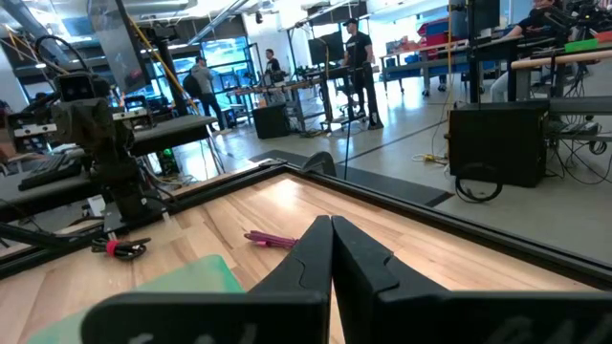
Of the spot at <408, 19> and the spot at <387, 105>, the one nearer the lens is the spot at <408, 19>.
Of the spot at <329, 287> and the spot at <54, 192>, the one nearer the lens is the spot at <329, 287>.
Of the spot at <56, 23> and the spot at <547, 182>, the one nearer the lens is the spot at <547, 182>.
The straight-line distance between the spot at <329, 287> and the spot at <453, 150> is 257cm.
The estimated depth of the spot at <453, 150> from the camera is 236cm.
